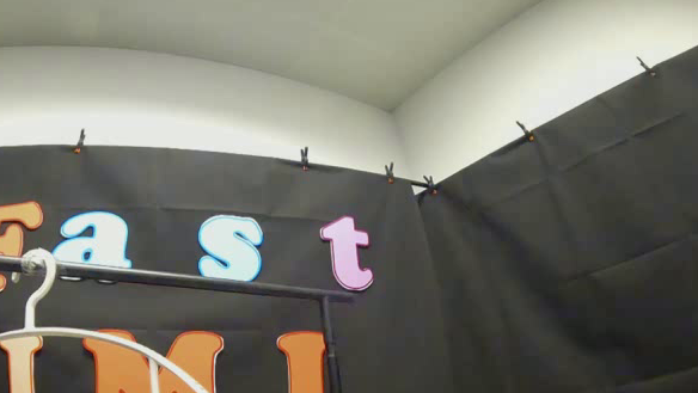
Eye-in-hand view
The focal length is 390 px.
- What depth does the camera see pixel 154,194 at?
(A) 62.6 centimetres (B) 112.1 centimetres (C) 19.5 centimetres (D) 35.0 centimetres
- B
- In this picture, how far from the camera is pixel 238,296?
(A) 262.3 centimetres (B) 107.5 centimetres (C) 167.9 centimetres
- B
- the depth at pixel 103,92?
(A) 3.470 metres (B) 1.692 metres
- B
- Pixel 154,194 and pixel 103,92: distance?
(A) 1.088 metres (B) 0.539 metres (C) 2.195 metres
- A
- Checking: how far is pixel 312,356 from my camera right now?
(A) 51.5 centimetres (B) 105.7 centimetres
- B
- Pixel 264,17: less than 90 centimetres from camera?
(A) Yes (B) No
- B
